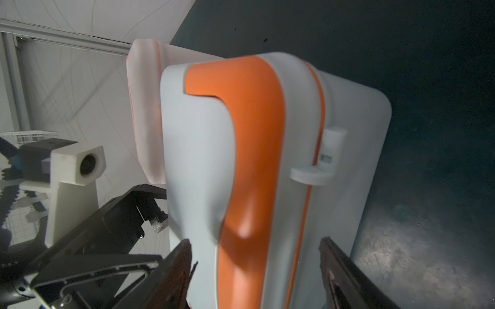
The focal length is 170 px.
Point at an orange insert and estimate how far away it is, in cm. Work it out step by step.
Pixel: (241, 80)
Edges: (229, 59), (263, 282)
Apparent size = sqrt((263 - 229)^2 + (282 - 59)^2) = 226 px
Physical size: about 11.3 cm
Depth = focal length * physical size / apparent size = 170 * 11.3 / 226 = 8.5 cm
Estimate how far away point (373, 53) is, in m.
0.163
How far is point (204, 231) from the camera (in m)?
0.114
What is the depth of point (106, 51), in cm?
59.1
